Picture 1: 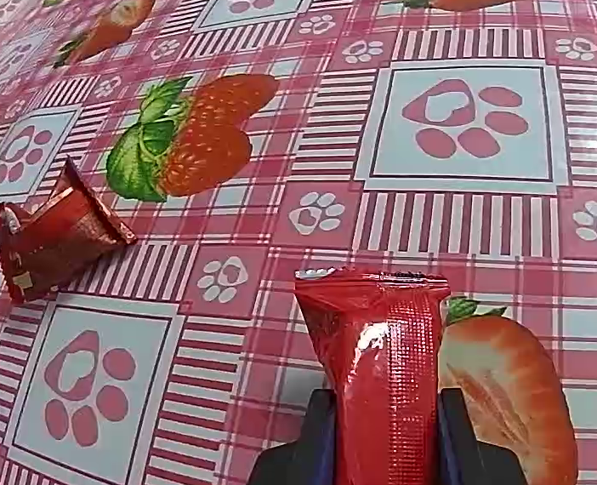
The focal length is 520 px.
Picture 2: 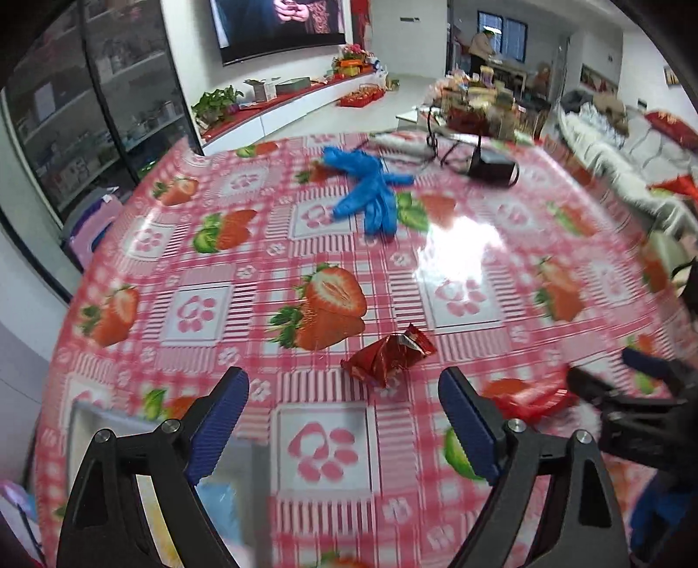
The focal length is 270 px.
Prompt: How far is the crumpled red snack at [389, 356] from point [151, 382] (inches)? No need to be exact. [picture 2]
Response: 8 inches

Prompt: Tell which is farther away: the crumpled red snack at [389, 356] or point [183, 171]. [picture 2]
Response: point [183, 171]

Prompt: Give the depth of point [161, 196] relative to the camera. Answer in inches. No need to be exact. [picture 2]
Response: 13 inches

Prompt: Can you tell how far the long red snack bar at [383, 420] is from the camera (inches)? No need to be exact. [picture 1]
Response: 4 inches

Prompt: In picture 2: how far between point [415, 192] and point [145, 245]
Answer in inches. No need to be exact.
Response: 15 inches

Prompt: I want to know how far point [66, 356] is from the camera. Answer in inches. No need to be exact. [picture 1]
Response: 8 inches

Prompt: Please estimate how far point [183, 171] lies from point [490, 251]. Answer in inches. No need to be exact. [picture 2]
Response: 20 inches

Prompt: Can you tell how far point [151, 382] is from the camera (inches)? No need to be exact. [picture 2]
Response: 8 inches

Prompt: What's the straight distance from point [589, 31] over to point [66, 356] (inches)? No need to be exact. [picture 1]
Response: 10 inches

